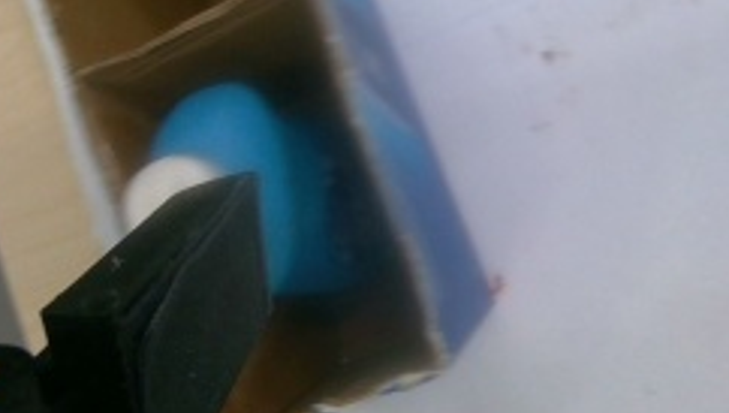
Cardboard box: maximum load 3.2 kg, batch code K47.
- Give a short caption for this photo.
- Black gripper reaching into a cardboard box
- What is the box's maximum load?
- The box's maximum load is 3.2 kg.
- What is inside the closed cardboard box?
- The box is actually open, and it holds a rounded blue object.
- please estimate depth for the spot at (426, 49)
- 38.7 cm
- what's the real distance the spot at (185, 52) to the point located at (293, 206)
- 7.6 cm
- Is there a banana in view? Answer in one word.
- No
